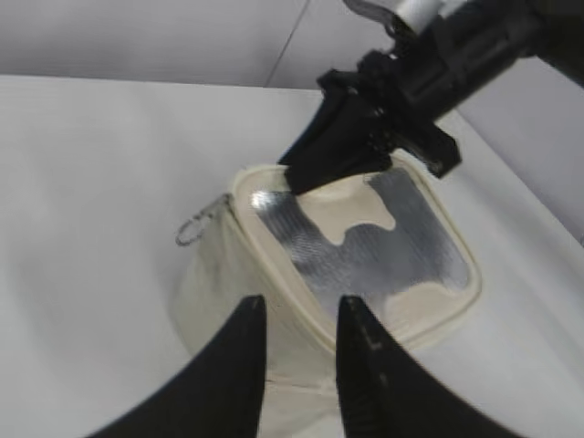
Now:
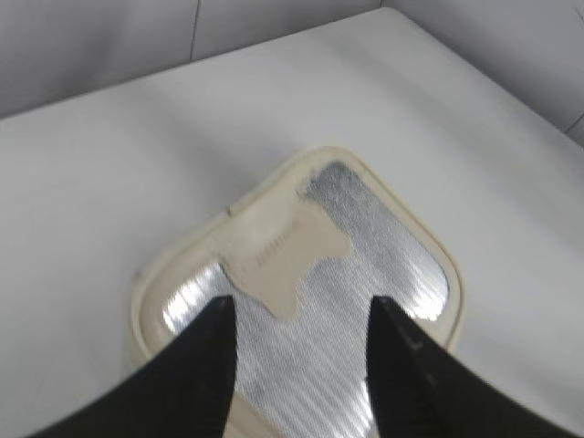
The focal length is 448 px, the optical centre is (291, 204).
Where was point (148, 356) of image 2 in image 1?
[237, 217]
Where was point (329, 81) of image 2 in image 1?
hidden
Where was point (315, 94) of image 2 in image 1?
hidden
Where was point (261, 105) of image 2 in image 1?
hidden
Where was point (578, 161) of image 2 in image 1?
out of view
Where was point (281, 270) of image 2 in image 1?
[339, 214]
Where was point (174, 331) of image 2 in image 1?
[257, 213]
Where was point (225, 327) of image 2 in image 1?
on the gripper
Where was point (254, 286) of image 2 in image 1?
[317, 214]
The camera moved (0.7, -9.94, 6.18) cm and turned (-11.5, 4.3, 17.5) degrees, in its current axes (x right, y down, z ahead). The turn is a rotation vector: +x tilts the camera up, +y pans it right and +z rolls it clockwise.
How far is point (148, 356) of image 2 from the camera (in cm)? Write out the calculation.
Same point in image 1: (237, 217)
Lens distortion: small
Corrected for the turn = (237, 217) rotated by (11.5, -4.3, -17.5) degrees = (195, 149)
Parallax in y = 149 - 356 = -207 px
Pixels from centre = 149 - 204 = -55 px
Depth = (focal length * move down - pixels from centre * move ahead) / parallax = (448 * (-9.94) - (-55) * 6.18) / (-207) = (-4453.12 - (-339.9)) / (-207) = -4113.22 / (-207) = 19.9 cm
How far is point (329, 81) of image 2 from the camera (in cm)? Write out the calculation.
Same point in image 1: hidden, so can't triangulate
Depth ~ 63.9 cm
